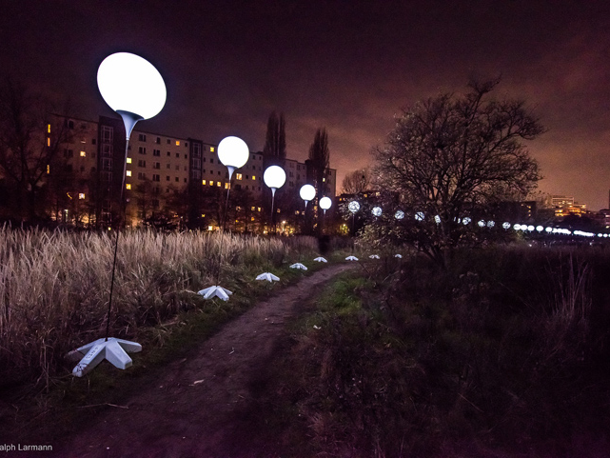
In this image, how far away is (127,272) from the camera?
4.93 metres

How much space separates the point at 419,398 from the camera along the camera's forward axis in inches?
99.4

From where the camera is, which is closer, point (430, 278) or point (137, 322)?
point (137, 322)

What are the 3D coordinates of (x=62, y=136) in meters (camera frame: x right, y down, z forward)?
(-18.20, -6.91, 20.66)

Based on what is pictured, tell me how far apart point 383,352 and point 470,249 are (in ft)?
18.5

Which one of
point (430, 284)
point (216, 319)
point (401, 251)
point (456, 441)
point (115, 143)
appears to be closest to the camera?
point (456, 441)

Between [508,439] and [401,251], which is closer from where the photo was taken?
[508,439]

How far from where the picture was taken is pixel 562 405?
7.97ft

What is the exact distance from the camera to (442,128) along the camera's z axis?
6.64 m

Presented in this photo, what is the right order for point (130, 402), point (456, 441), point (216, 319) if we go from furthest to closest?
point (216, 319), point (130, 402), point (456, 441)

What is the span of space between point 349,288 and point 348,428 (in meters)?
4.74

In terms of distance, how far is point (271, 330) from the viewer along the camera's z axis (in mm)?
4479

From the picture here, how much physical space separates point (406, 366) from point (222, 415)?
1.87 meters

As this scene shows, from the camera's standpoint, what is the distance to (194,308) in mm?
4862

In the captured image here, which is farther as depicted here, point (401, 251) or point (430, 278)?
point (401, 251)

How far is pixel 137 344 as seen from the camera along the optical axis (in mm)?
3345

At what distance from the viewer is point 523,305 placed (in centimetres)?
458

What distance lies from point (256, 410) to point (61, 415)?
158 centimetres

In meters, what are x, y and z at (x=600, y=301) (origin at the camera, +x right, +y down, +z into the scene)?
(4.55, 1.12, 4.31)

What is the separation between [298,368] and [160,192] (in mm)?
43089

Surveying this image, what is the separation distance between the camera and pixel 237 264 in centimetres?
805

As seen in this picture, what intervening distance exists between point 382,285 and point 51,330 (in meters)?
5.80

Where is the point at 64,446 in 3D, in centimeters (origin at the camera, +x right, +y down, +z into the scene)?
(-175, 158, 200)
